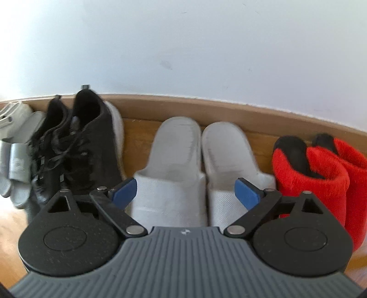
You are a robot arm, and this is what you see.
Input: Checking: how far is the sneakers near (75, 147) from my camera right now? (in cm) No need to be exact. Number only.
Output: 22
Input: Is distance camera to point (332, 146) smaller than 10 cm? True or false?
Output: false
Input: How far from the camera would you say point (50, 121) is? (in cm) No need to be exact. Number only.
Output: 26
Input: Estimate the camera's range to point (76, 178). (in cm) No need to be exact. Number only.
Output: 22
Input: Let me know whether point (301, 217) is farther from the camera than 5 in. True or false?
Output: false
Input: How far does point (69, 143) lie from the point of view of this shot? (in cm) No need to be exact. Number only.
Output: 22
